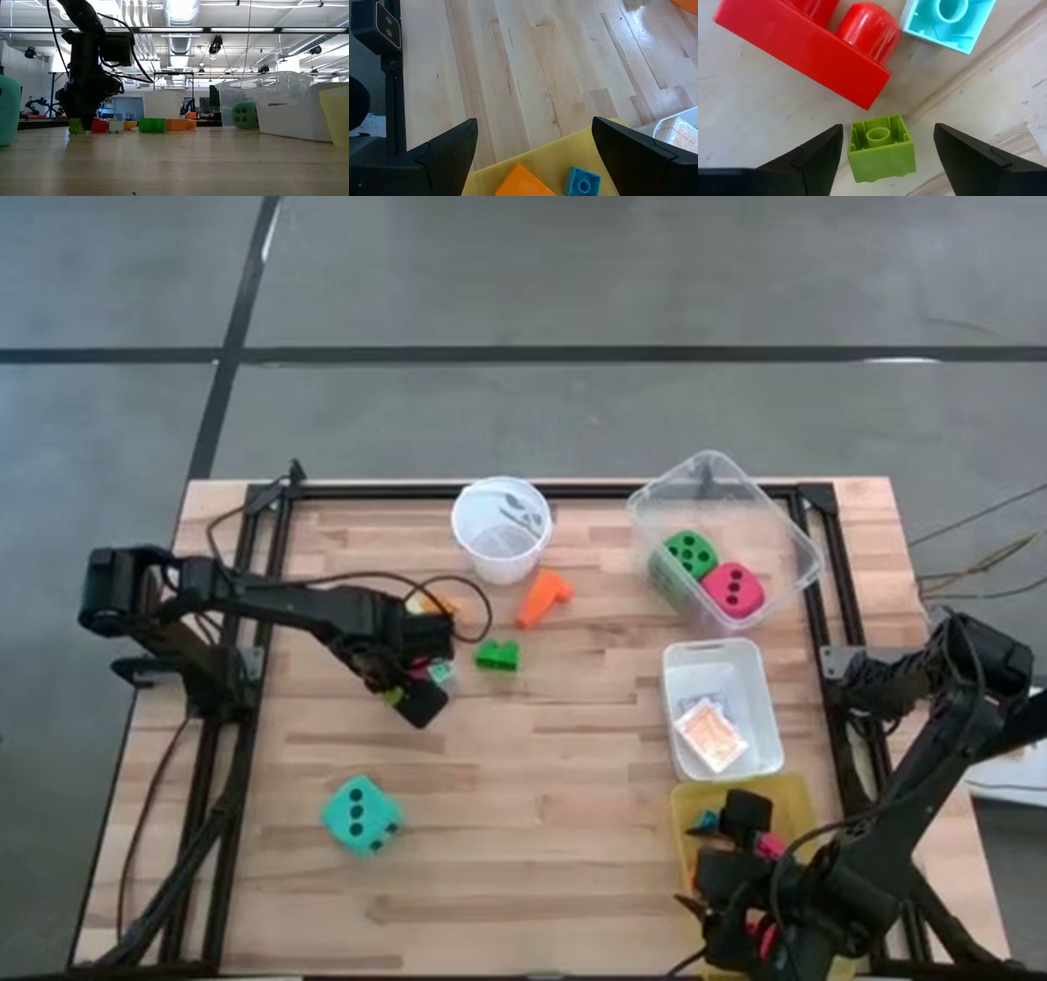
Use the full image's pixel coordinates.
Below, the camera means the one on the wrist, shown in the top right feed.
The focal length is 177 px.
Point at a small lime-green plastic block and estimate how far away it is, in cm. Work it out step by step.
Pixel: (880, 147)
Edges: (847, 155), (913, 142)
Apparent size = √((913 − 847)² + (155 − 142)²) = 67 px
True size ≈ 3.3 cm
Distance = focal length × true size ÷ apparent size = 177 × 3.3 ÷ 67 = 8.7 cm
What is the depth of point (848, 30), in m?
0.070
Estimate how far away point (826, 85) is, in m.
0.069
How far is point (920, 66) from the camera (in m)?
0.102
